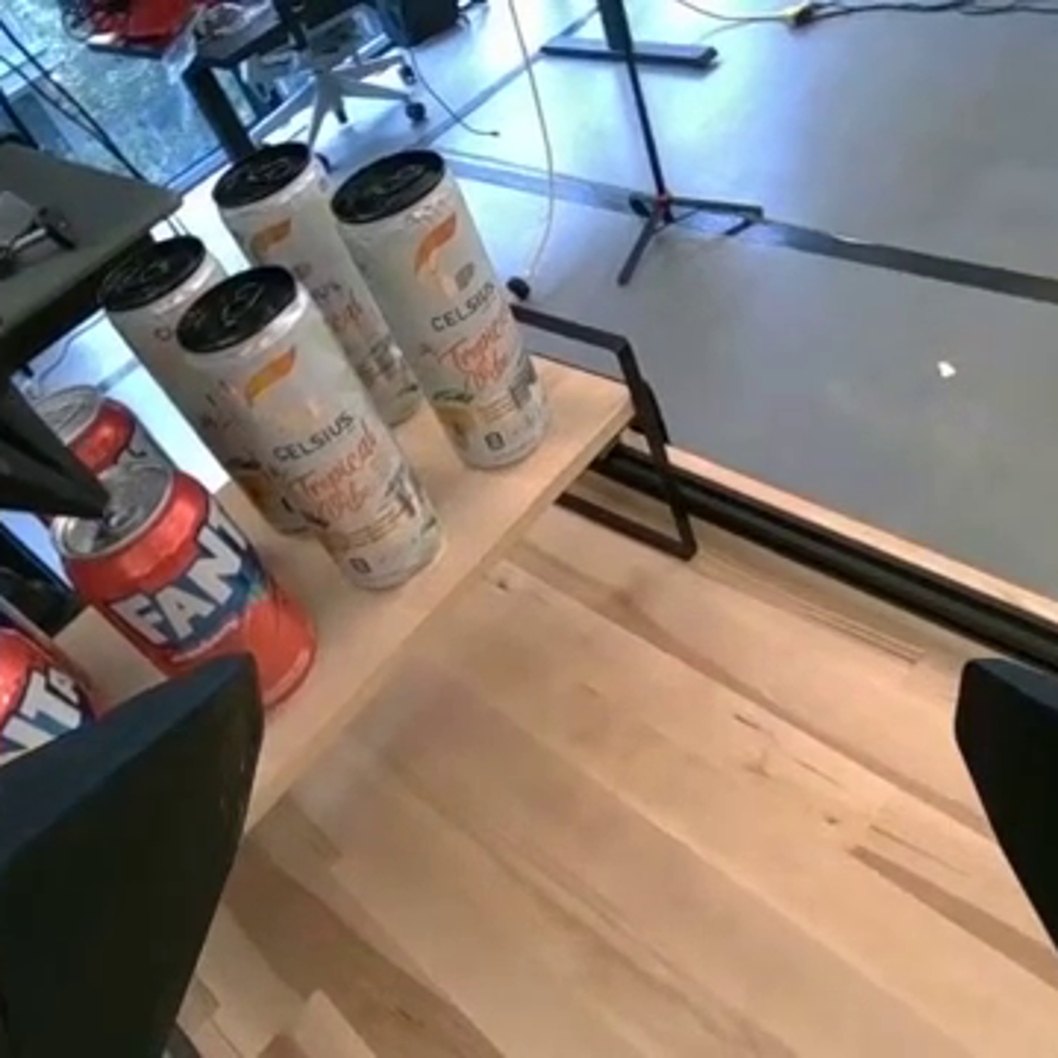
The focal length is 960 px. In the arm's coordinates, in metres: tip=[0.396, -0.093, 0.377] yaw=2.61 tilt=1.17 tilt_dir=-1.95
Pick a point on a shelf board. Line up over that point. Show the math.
Shelf board: at (489, 501)
Going straight down, the gripper lands: below the image
Gap right in the image ≈ -0.122 m
Gap up in the image ≈ 0.296 m
Image right, in the arm's axes = (cos(yaw), sin(yaw)) = (cos(2.61), sin(2.61)) = (-0.862, 0.507)
Image up, in the arm's axes = (-sin(yaw), cos(yaw)) = (-0.507, -0.862)
Move = gap right × image right + gap up × image up = -0.122 × (-0.862, 0.507) + 0.296 × (-0.507, -0.862) = (-0.045, -0.317) m
New position = tip + move = (0.396, -0.093) + (-0.045, -0.317) = (0.351, -0.410) m
Length of the move = √((-0.045)² + (-0.317)²) = 0.320 m
Lined up already (within 0.02 m)? 0.320 ≥ 0.02, so no
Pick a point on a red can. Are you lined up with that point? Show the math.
Red can: at (163, 562)
Going straight down, the gripper lands: below the image
Gap right in the image ≈ -0.211 m
Gap up in the image ≈ 0.188 m
Image right, in the arm's axes = (cos(yaw), sin(yaw)) = (cos(2.61), sin(2.61)) = (-0.862, 0.507)
Image up, in the arm's axes = (-sin(yaw), cos(yaw)) = (-0.507, -0.862)
Move = gap right × image right + gap up × image up = -0.211 × (-0.862, 0.507) + 0.188 × (-0.507, -0.862) = (0.087, -0.269) m
New position = tip + move = (0.396, -0.093) + (0.087, -0.269) = (0.483, -0.362) m
Length of the move = √(0.087² + (-0.269)²) = 0.283 m
Lined up (within 0.02 m)? 0.283 ≥ 0.02, so no
